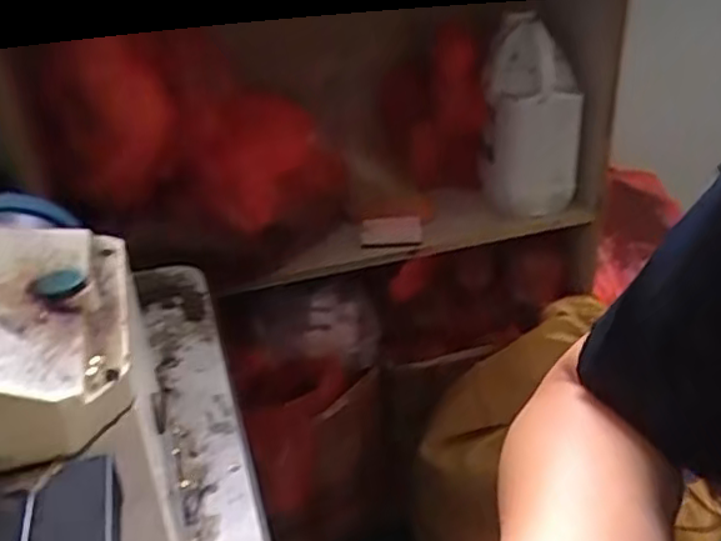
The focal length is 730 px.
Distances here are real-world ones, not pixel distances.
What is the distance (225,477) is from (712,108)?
1.084m

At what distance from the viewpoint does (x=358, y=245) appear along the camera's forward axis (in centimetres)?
118.0

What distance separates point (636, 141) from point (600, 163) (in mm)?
66

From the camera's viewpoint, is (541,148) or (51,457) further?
(541,148)

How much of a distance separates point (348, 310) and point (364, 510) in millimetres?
382

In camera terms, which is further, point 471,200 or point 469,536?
point 471,200

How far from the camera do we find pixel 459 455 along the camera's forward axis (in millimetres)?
1116

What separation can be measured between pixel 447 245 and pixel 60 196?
0.605 m

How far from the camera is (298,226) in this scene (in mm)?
1090

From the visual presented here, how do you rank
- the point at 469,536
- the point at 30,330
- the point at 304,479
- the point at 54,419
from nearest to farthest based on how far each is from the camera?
the point at 54,419
the point at 30,330
the point at 469,536
the point at 304,479

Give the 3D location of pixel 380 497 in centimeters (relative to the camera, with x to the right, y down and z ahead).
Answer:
(3.7, 41.8, 134.0)

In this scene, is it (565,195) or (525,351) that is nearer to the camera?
(525,351)

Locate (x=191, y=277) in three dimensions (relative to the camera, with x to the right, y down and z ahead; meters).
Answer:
(-0.190, 0.008, 0.821)

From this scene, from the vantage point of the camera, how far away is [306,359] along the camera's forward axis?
1.146 meters

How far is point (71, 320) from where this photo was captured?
36.5cm

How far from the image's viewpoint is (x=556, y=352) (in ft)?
3.462

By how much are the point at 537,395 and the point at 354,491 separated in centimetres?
94.0

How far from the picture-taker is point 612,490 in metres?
0.289

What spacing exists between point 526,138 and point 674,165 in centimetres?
27.5

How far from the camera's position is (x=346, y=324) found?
1.194 m

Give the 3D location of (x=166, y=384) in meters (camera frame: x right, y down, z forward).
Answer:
(-0.176, 0.103, 0.660)

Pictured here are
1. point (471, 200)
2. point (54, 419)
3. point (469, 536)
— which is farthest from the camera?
point (471, 200)

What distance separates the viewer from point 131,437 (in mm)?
348
